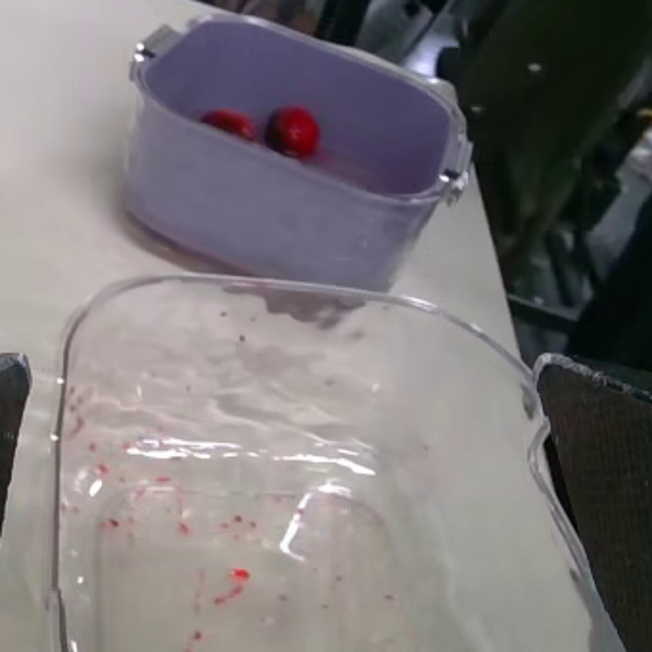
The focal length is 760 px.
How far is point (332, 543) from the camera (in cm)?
26.5
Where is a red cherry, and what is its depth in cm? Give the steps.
Position in the image: (292, 135)
Edge pixels: (267, 133), (319, 133)
Apparent size = 319 - 267 = 52 px
Actual size ~ 3.0 cm
Depth = focal length * actual size / apparent size = 760 * 3.0 / 52 = 43.8 cm
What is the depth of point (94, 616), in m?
0.220
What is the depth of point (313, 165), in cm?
43.3
